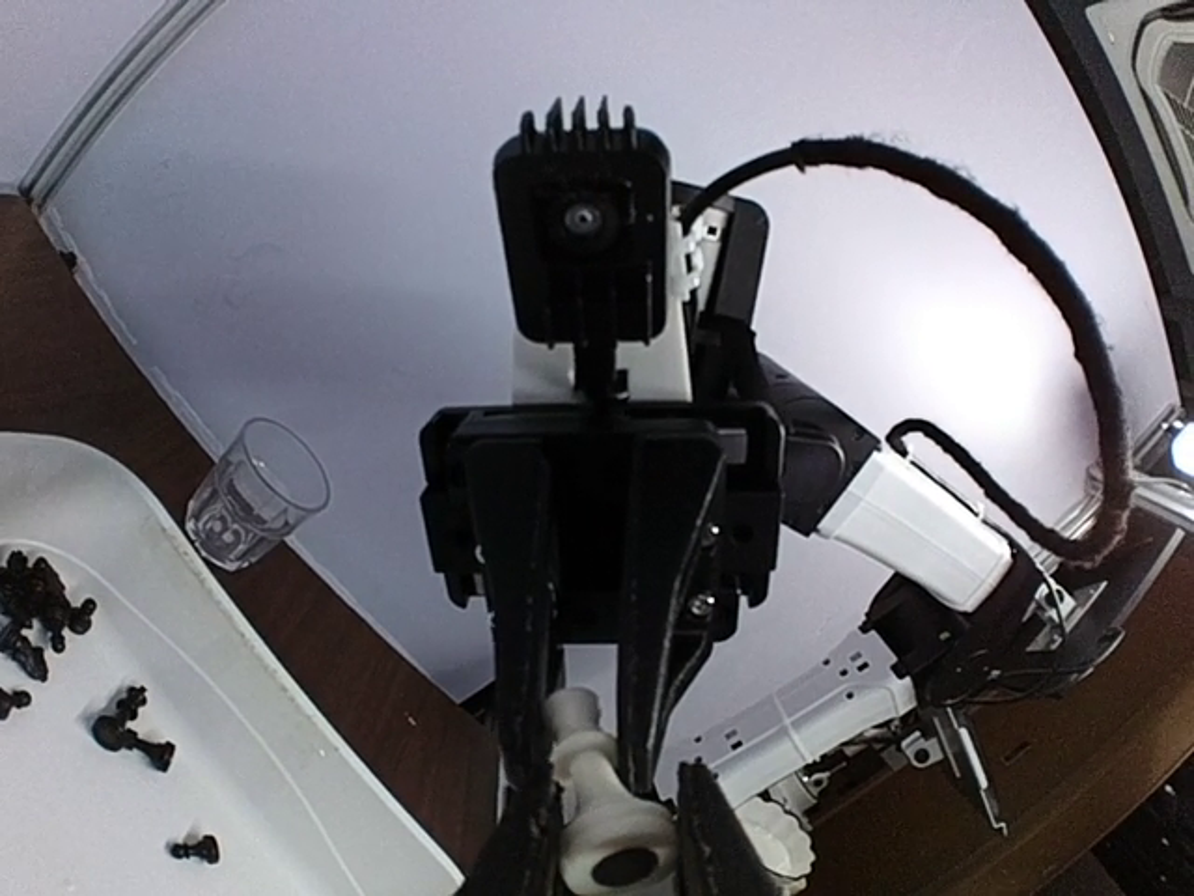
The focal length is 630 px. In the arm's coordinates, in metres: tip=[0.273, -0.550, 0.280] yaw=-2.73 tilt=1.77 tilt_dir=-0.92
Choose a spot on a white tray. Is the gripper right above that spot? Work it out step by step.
White tray: at (263, 775)
Where the gripper would land: (620, 792)
Error right in the image ≈ -0.022 m
Error up in the image ≈ 0.170 m
Image right, in the arm's axes = (cos(yaw), sin(yaw)) = (cos(-2.73), sin(-2.73)) = (-0.916, -0.400)
Image up, in the arm's axes = (-sin(yaw), cos(yaw)) = (0.400, -0.916)
Move = error right × image right + error up × image up = -0.022 × (-0.916, -0.400) + 0.170 × (0.400, -0.916) = (0.088, -0.147) m
Goal = tip + move = (0.273, -0.550) + (0.088, -0.147) = (0.361, -0.697) m
Distance to move = √(0.088² + (-0.147)²) = 0.171 m
Lined up (within 0.02 m)? 0.171 ≥ 0.02, so no
